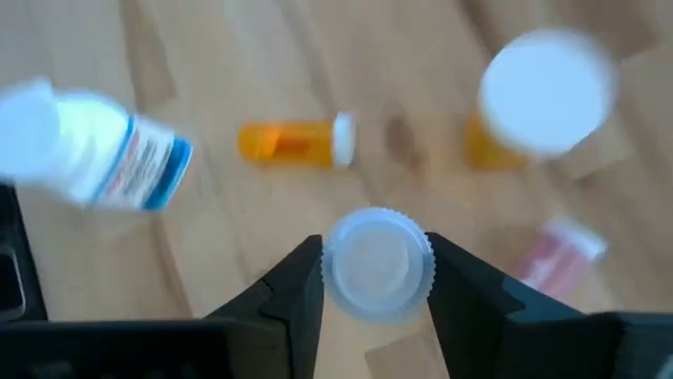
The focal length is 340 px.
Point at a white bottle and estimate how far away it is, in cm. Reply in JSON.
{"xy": [375, 262], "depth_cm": 9.1}
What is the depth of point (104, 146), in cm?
15.2
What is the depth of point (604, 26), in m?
0.18
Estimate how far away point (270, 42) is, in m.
0.21
